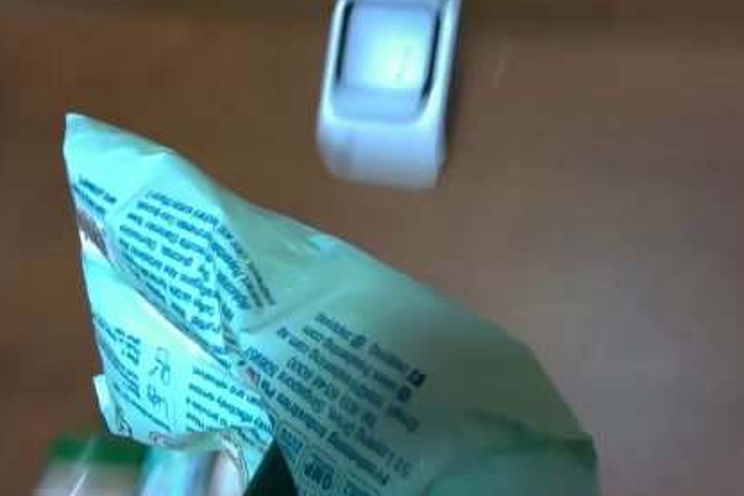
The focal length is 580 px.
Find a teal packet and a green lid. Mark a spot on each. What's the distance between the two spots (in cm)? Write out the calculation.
Teal packet: pixel (274, 339), depth: about 8.1 cm
Green lid: pixel (79, 446), depth: about 39.0 cm
Difference across the image: about 21.8 cm
Depth difference = 39.0 - 8.1 = 30.9 cm
Distance = sqrt(difference across the image^2 + depth difference^2) = sqrt(21.8^2 + 30.9^2) = 37.8 cm
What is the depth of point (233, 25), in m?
0.541
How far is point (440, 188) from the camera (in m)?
0.439
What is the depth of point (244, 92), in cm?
51.4
